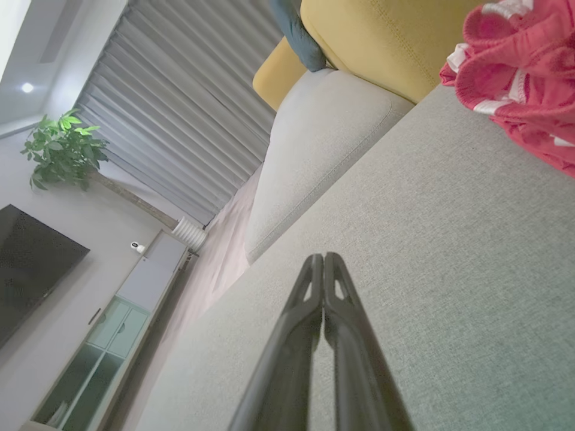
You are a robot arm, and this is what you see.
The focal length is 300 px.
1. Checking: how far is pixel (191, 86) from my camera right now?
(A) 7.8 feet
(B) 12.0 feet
B
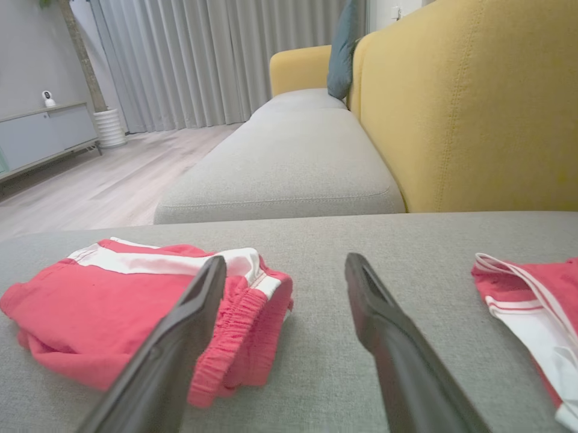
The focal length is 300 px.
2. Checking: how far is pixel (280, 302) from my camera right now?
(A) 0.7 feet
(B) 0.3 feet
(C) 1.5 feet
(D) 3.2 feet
A
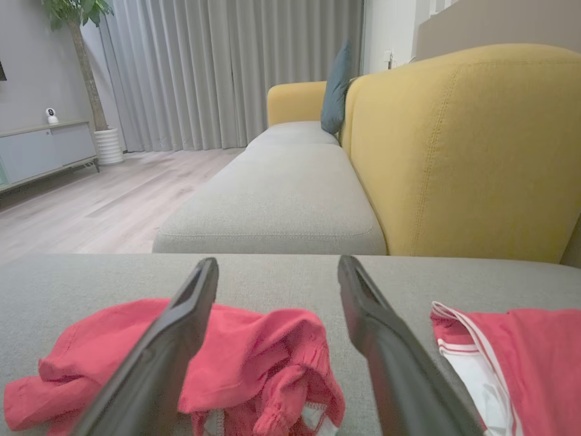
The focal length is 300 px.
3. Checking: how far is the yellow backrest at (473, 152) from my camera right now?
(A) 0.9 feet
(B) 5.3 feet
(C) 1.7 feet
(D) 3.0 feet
C
